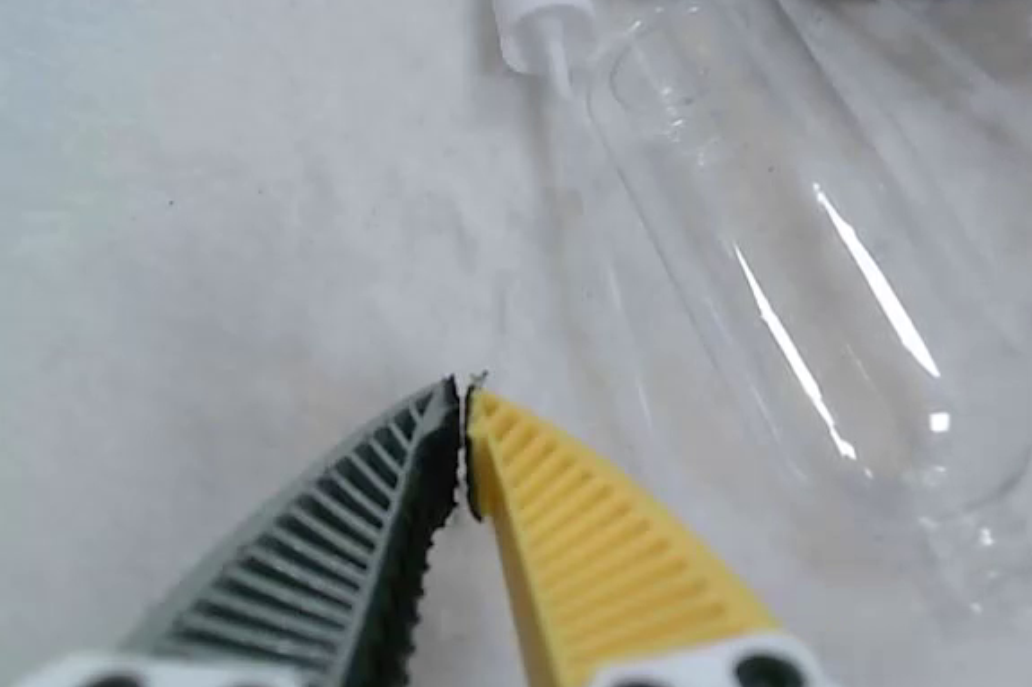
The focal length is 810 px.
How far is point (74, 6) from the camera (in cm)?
26.5
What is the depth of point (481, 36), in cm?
20.7
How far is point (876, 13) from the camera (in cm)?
17.4
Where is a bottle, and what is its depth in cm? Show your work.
Location: (835, 291)
Edge pixels: (721, 368), (966, 242)
Size in the image = √((966 - 721)² + (368 - 242)²) = 276 px
Physical size ≈ 5.1 cm
Depth = focal length × physical size / size in the image = 810 × 5.1 / 276 = 15.0 cm
